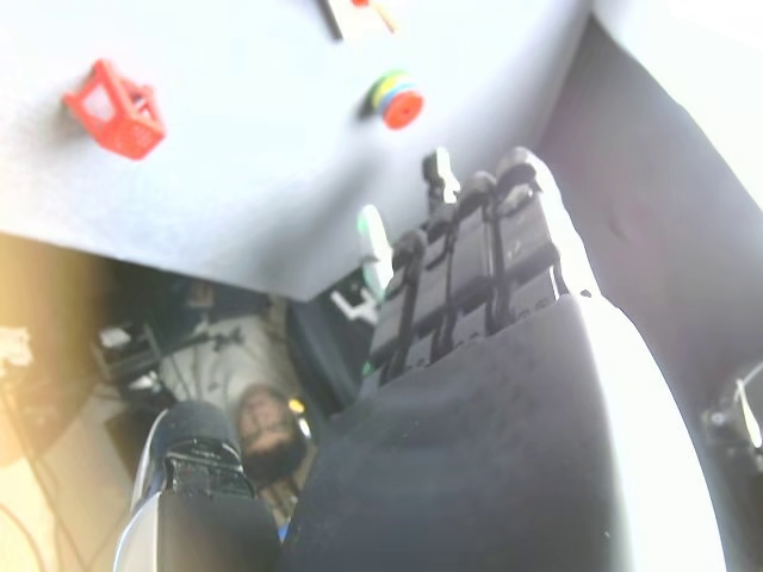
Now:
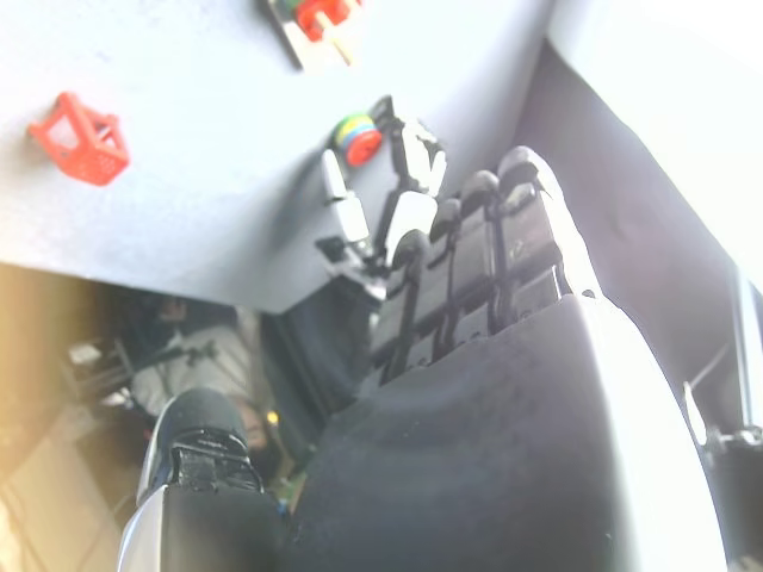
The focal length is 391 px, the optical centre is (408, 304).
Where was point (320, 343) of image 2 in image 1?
[346, 332]
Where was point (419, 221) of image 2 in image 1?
hidden
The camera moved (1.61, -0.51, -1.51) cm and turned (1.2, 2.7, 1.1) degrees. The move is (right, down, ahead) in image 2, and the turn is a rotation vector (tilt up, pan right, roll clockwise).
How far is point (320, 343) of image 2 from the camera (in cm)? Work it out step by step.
In image 1: (346, 332)
Lens distortion: small
Without the rotation = (346, 332) rotated by (-1.2, -2.7, -1.1) degrees = (327, 342)
Shift in x = 327 - 320 = 7 px, too small to triangulate
Depth ≈ 71.4 cm
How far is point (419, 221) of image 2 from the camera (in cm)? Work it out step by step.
In image 1: hidden, so can't triangulate
Depth ≈ 37.3 cm
